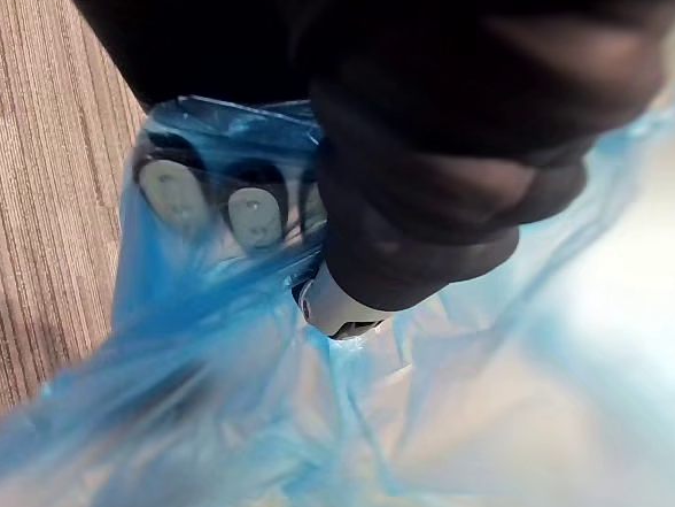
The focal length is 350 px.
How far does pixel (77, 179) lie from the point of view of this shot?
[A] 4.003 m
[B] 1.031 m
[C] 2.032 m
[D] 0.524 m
D
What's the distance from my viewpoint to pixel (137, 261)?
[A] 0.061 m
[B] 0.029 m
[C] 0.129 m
C
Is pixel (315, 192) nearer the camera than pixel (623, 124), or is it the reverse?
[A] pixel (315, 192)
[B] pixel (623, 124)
B
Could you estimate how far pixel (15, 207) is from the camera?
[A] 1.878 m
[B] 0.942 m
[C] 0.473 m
C
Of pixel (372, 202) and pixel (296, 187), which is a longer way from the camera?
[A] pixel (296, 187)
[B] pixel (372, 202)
A
